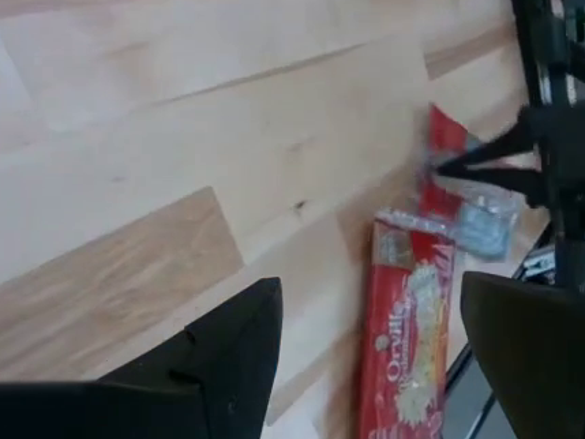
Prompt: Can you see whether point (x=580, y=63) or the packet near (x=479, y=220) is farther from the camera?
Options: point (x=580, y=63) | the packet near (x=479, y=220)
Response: point (x=580, y=63)

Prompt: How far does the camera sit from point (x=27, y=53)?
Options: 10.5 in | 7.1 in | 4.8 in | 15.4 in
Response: 7.1 in

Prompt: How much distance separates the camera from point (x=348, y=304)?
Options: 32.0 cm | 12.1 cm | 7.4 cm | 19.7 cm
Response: 32.0 cm

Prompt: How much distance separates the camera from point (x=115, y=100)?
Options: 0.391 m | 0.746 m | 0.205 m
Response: 0.205 m

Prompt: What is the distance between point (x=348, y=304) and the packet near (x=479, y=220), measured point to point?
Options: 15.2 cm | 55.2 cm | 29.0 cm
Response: 15.2 cm

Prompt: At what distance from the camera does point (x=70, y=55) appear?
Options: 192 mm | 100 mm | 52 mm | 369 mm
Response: 192 mm

